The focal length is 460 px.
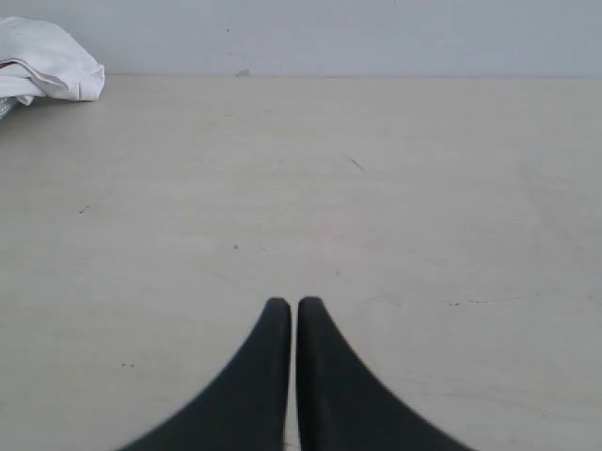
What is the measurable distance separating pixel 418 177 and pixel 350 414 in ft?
1.296

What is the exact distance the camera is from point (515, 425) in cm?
25.5

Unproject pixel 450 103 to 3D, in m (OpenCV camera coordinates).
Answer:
(0.183, -0.124, 0.566)

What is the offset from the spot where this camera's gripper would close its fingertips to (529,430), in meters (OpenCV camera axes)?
(0.124, 0.089, 0.131)

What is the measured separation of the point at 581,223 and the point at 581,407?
17.1 centimetres

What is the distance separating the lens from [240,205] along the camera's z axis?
1.394 feet

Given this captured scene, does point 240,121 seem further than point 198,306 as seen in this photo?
Yes

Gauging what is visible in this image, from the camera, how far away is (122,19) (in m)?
0.656

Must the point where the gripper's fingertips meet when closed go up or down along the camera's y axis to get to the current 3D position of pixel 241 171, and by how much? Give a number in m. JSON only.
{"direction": "up", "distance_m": 0.067}

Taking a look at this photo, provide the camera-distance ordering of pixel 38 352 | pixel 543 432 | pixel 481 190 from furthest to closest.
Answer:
1. pixel 481 190
2. pixel 38 352
3. pixel 543 432

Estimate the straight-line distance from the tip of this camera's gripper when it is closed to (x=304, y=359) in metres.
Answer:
0.023

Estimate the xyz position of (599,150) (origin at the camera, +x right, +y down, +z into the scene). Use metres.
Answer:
(0.298, -0.055, 0.465)

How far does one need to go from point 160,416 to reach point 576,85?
595mm

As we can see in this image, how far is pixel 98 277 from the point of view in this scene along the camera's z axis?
14.25 inches

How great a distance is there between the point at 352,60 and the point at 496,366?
46.1 centimetres

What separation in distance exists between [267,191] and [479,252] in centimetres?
19.4

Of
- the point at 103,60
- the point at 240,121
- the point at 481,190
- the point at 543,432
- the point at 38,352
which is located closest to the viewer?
the point at 543,432

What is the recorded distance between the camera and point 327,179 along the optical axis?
0.450m

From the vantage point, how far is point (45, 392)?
0.939 ft

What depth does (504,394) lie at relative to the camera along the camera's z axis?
0.881 feet

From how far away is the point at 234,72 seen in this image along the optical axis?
2.221 ft

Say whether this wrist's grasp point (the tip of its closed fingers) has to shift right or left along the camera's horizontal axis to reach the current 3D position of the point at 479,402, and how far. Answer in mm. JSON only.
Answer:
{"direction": "right", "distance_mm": 102}

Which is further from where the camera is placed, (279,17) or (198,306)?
(279,17)

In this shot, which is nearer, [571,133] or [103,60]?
[571,133]

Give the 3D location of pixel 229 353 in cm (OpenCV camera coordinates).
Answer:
(-4.5, 9.5, 30.0)

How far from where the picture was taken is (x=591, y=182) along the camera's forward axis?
1.389 feet

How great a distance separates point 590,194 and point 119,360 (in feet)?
1.315
